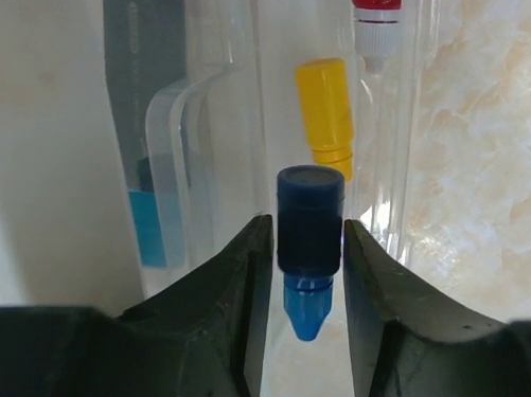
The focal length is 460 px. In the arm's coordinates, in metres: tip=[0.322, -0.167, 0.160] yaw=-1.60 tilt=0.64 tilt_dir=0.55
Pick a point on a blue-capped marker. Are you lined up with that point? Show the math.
Blue-capped marker: pixel (311, 184)
Going straight down, the gripper lands at: (304, 231)
Offset right in the image ≈ 0.009 m
Offset up in the image ≈ 0.024 m
Image right, in the arm's axes = (cos(yaw), sin(yaw)) = (cos(-1.60), sin(-1.60)) = (-0.029, -1.000)
Image up, in the arm's axes = (-sin(yaw), cos(yaw)) = (1.000, -0.029)
Move = offset right × image right + offset up × image up = 0.009 × (-0.029, -1.000) + 0.024 × (1.000, -0.029) = (0.024, -0.010) m
New position = tip + move = (0.322, -0.167) + (0.024, -0.010) = (0.346, -0.177) m
Distance to move = √(0.024² + (-0.010)²) = 0.026 m
Lined up (within 0.02 m)? 0.026 ≥ 0.02, so no
